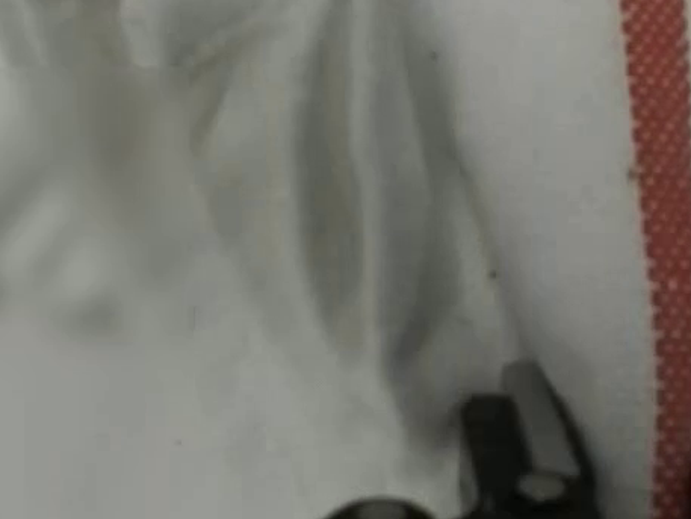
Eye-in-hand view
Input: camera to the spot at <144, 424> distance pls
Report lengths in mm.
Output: That's 251 mm.
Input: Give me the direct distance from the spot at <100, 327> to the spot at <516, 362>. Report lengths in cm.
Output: Roughly 11.2 cm.
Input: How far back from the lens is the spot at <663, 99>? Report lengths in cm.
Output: Its depth is about 14.9 cm.
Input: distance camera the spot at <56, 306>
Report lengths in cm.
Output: It's about 24.2 cm away.
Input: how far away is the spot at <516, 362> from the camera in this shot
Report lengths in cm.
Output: It's about 16.4 cm away.
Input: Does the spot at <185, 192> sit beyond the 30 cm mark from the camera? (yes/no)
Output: no
